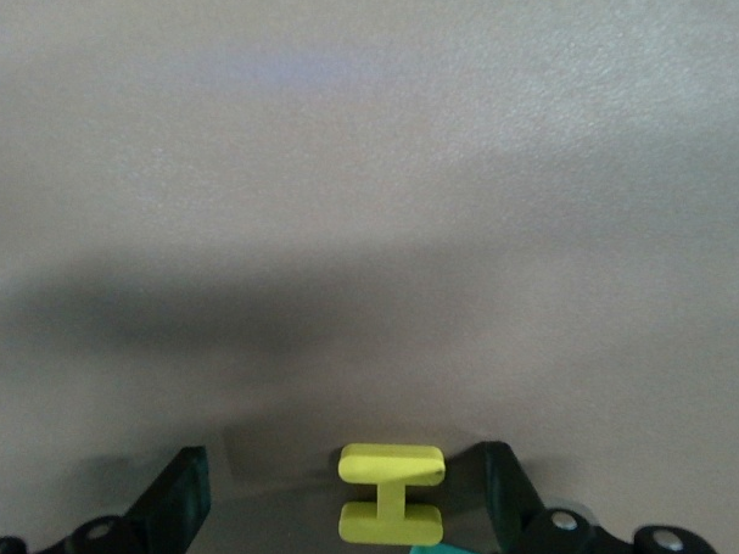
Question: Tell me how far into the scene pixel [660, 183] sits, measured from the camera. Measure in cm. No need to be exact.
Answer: 13cm

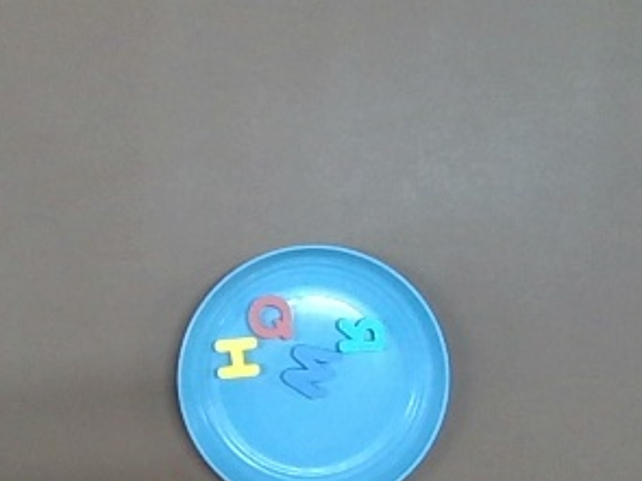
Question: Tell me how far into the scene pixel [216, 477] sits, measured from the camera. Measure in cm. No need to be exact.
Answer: 62cm

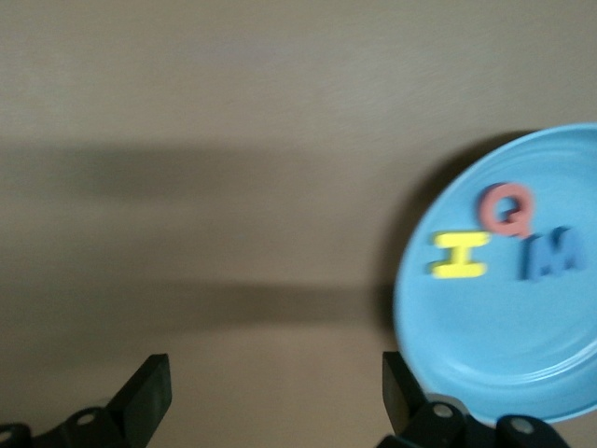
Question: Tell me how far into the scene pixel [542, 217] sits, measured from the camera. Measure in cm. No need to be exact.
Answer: 22cm

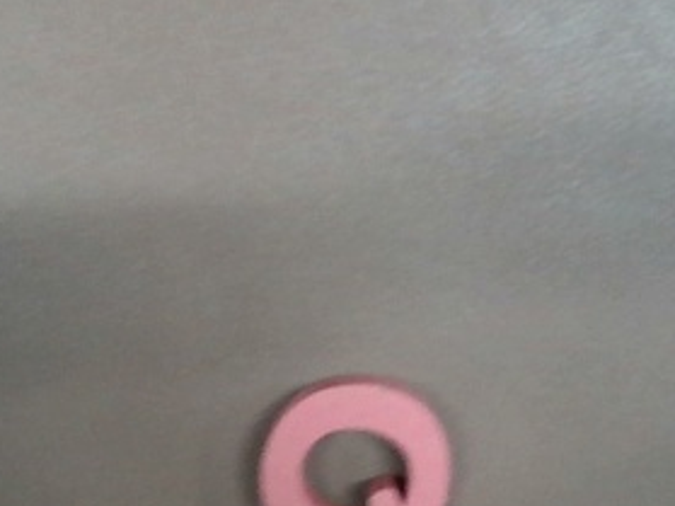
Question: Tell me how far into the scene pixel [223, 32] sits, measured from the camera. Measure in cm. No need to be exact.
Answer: 16cm

